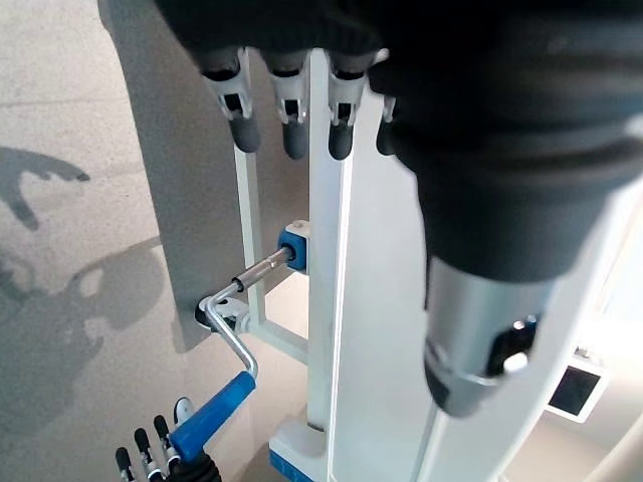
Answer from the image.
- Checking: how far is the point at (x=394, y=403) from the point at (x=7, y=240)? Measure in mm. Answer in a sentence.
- The direct distance between the point at (x=394, y=403) and the point at (x=7, y=240) works out to 614 millimetres.
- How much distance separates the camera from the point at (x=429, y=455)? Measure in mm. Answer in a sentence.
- The camera sees the point at (x=429, y=455) at a depth of 347 millimetres.
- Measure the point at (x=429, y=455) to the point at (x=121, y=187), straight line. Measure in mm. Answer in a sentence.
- In the real scene, the point at (x=429, y=455) and the point at (x=121, y=187) are separated by 661 millimetres, point to point.
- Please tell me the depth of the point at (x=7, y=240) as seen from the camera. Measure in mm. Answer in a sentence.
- Measured from the camera, the point at (x=7, y=240) is 478 millimetres away.
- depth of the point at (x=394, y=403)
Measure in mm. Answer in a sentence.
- By my estimate, the point at (x=394, y=403) is 362 millimetres from the camera.
